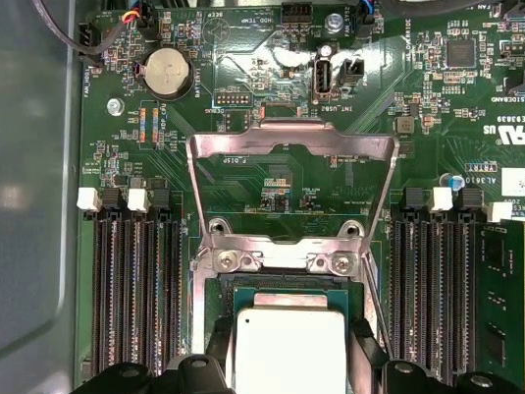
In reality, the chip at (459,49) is 1.1cm wide.
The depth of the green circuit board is 15.9cm.
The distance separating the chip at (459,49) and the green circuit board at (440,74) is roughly 1.3cm.
